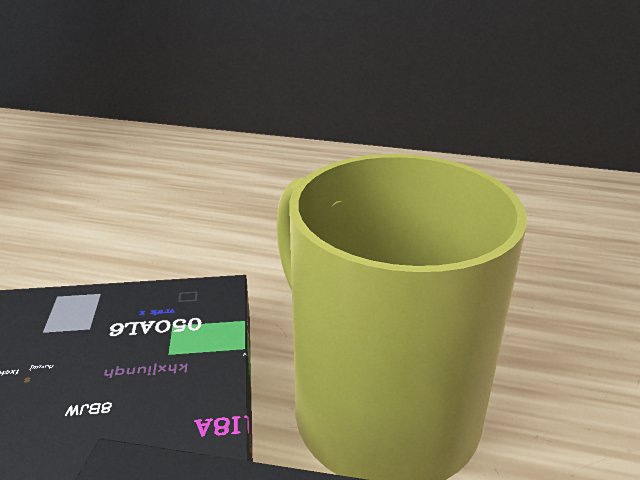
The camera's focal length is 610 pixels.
depth reading for the mug at pixel (393, 325): 0.19 m
estimated depth of the spot at (476, 318): 0.19 m
measured depth of the spot at (363, 179): 0.24 m
excess range of the spot at (491, 422) relative to the spot at (360, 409): 0.05 m
